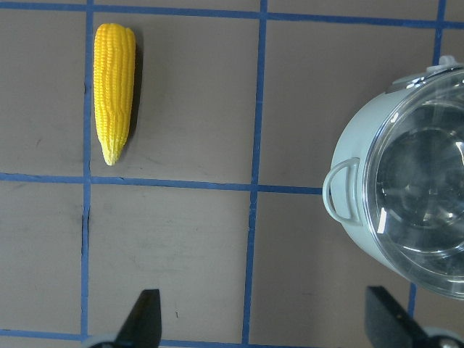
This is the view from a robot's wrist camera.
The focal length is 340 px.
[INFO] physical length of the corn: 183 mm
